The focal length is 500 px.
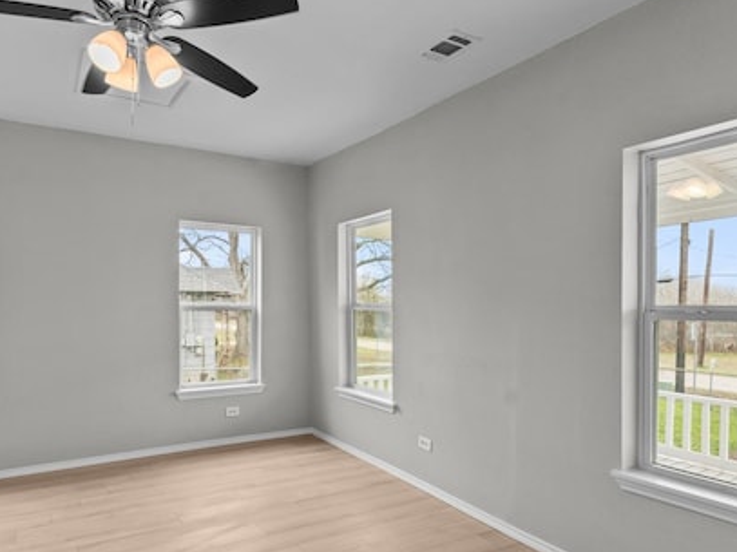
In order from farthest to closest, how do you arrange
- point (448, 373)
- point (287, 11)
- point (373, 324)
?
point (373, 324) > point (448, 373) > point (287, 11)

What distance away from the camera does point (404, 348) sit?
384 cm

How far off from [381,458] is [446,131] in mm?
2557

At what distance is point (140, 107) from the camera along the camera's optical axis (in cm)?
349

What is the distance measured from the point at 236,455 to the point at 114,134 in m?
2.91

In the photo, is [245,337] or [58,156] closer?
[58,156]

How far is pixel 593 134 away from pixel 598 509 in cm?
186

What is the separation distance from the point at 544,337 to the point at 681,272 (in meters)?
0.70

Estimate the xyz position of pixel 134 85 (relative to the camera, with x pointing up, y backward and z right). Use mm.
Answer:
(859, -2203, -1067)

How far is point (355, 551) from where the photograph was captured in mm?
2636

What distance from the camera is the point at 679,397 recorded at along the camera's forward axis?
2.46m

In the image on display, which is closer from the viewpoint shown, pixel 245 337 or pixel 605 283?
pixel 605 283

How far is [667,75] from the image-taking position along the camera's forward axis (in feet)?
7.90

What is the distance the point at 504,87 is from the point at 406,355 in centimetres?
192

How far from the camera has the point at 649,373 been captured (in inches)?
98.7

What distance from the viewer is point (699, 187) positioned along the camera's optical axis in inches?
96.1

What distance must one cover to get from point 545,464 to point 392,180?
2.30 metres

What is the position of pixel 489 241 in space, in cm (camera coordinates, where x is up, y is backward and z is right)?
(20, -319, 72)

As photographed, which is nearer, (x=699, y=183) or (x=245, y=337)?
(x=699, y=183)

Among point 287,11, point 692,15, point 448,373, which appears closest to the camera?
point 287,11

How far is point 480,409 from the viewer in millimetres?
3182

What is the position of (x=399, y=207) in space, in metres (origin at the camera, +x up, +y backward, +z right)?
(0.52, -3.93, 0.21)

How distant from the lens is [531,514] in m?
2.83
